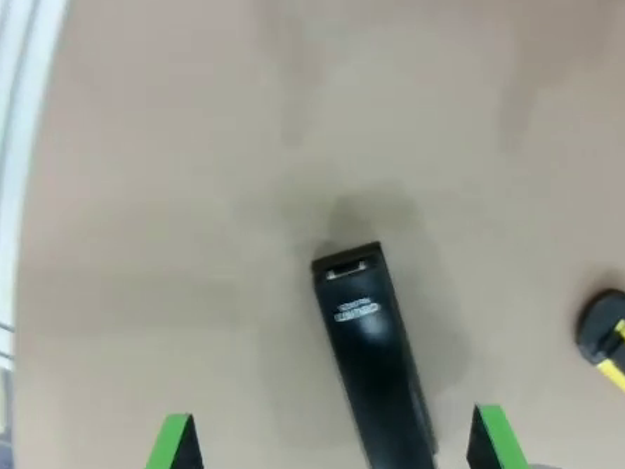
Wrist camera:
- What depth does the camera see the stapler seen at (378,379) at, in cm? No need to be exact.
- 20 centimeters.
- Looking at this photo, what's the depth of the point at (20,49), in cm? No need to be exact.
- 33 centimeters.
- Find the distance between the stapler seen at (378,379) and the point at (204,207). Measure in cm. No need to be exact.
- 11 centimeters.
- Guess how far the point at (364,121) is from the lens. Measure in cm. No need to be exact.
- 21 centimeters.
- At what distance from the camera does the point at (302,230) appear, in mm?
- 226 millimeters.
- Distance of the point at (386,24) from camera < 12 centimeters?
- No.
